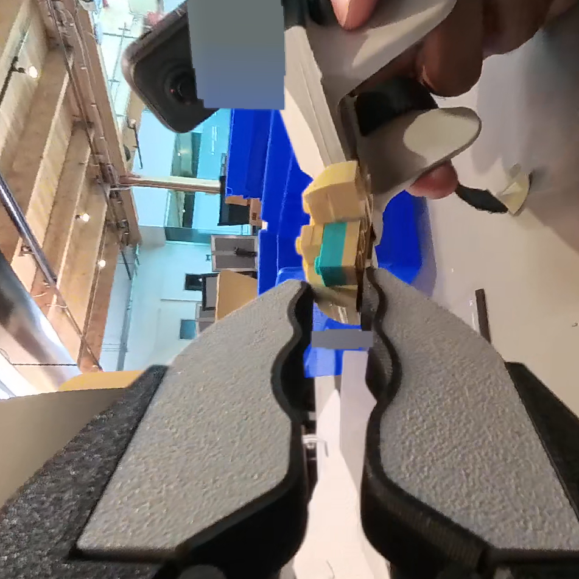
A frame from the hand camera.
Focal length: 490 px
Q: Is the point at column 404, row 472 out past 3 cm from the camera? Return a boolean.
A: true
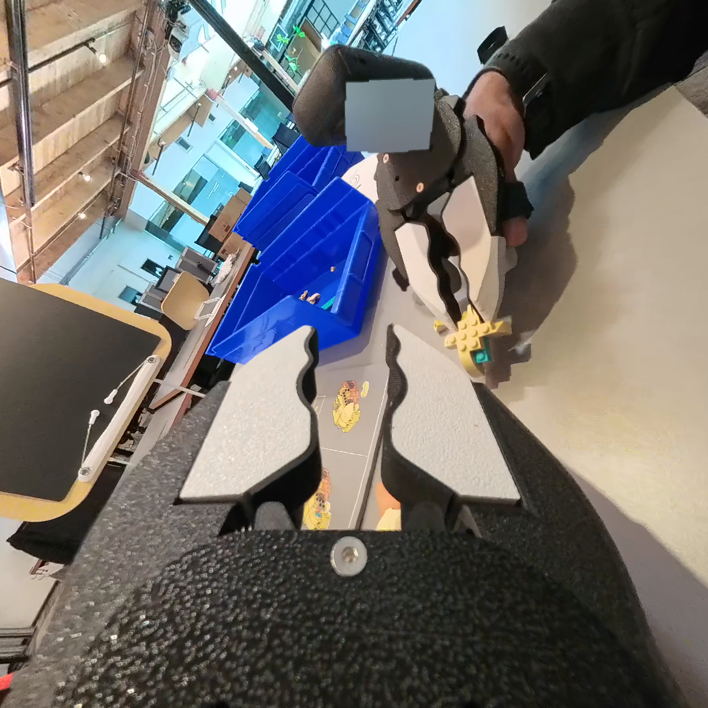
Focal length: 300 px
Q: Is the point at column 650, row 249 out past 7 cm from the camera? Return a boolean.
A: true
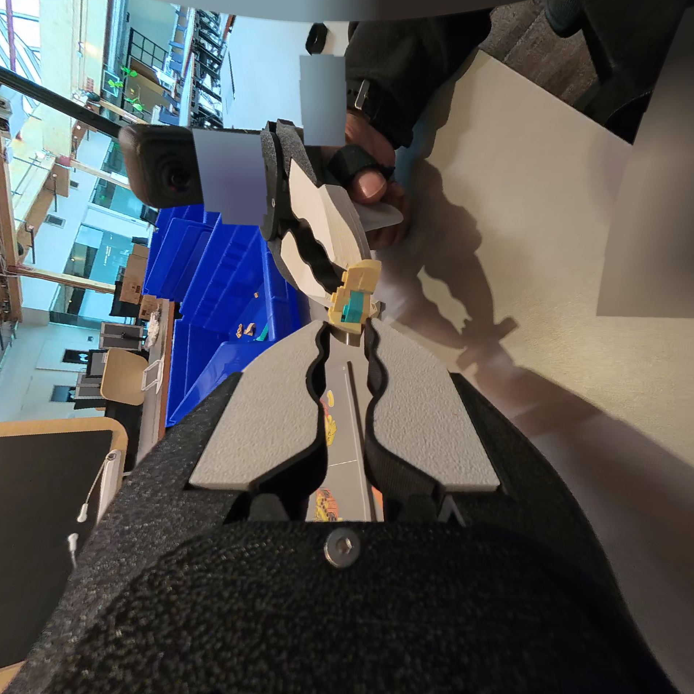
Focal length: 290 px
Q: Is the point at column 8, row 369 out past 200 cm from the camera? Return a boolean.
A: true
